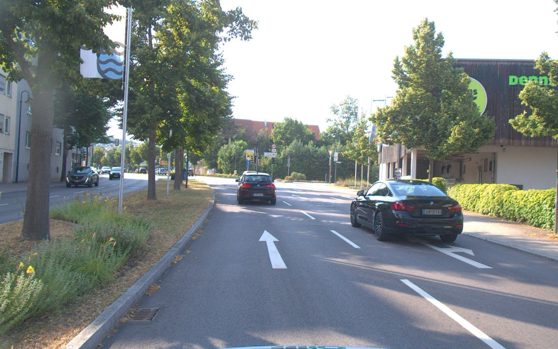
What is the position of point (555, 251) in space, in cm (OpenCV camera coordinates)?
(551, 154, 949)

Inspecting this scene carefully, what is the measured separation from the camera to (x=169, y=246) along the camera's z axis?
8.78 metres

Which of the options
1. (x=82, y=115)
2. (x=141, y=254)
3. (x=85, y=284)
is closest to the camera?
(x=85, y=284)

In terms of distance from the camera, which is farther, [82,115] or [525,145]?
[82,115]

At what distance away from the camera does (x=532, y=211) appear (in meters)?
14.0

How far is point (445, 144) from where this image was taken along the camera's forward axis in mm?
21153

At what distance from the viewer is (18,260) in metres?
5.54

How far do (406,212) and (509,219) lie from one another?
25.1 ft

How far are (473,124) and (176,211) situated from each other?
15.8m

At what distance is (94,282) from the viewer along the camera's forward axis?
5.74m

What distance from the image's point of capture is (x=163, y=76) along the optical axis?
17551 mm

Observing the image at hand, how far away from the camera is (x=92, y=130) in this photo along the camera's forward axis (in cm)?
4586

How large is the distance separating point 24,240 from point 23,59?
2825mm

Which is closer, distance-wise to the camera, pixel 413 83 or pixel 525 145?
pixel 413 83

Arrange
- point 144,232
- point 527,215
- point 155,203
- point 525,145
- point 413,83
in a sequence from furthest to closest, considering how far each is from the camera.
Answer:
point 525,145, point 413,83, point 155,203, point 527,215, point 144,232

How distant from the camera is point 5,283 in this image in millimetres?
4600

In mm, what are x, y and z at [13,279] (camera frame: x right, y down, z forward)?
(-2483, 943, 4310)

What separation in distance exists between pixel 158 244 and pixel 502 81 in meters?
29.0

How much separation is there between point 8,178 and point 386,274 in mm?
36348

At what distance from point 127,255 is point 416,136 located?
18870 mm

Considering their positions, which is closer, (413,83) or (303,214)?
(303,214)

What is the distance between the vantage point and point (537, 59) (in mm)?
11535

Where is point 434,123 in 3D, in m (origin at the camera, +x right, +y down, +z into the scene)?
(7.20, -2.21, 22.44)
